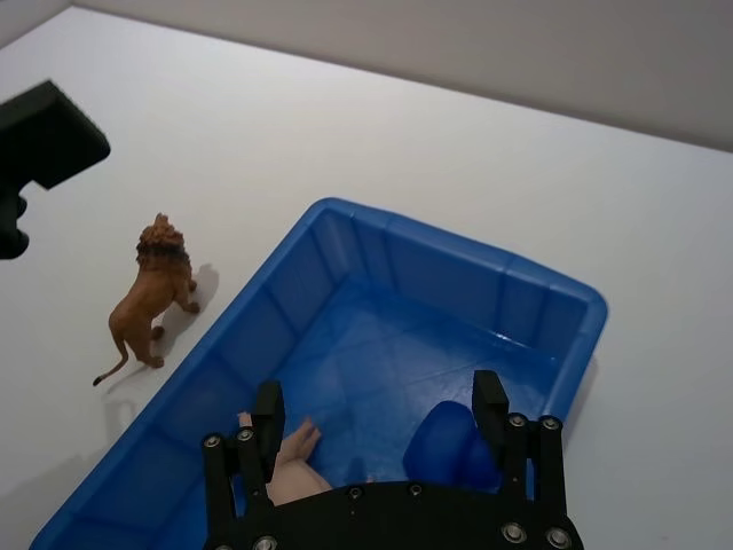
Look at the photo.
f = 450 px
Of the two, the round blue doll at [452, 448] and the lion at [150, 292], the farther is the lion.
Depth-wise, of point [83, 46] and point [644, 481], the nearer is point [644, 481].
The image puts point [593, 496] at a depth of 235 mm.
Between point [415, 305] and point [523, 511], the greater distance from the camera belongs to point [415, 305].
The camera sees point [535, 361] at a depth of 277 mm.
